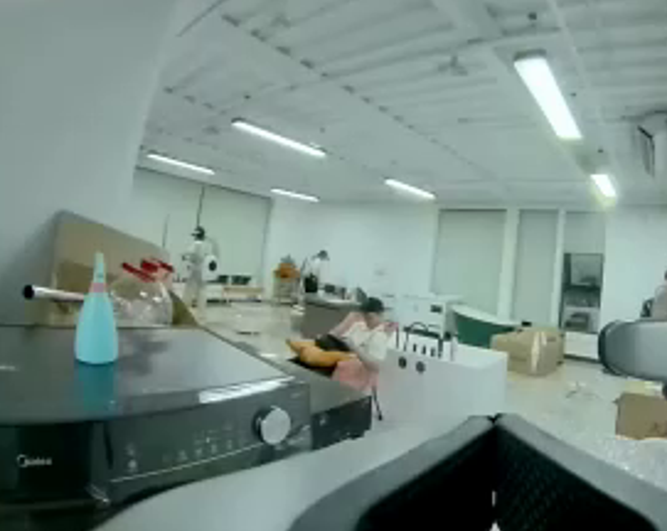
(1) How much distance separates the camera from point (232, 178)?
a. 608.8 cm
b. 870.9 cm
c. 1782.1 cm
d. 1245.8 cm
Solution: a. 608.8 cm
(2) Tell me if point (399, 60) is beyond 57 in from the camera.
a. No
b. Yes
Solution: b. Yes
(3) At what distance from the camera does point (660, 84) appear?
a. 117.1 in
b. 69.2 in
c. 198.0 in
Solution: b. 69.2 in
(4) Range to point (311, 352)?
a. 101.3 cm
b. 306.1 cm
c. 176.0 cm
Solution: b. 306.1 cm
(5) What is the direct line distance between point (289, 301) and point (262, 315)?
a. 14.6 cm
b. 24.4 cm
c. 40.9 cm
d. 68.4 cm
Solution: d. 68.4 cm
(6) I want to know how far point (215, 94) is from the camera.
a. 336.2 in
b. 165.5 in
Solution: b. 165.5 in
